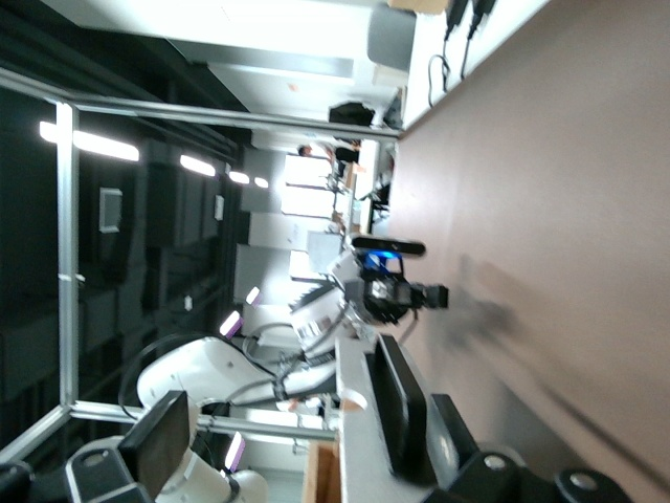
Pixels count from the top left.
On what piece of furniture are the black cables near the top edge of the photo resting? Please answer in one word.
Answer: Table
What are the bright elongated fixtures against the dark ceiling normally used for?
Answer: Lighting the room
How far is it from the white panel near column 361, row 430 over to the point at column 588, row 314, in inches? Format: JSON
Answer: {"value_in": 7.9}
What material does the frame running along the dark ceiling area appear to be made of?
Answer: The frame appears to be made of metal.
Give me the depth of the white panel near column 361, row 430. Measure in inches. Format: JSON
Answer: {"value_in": 9.7}
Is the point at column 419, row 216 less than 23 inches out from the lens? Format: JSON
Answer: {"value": false}
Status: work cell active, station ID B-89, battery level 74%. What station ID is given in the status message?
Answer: The station ID is B-89.
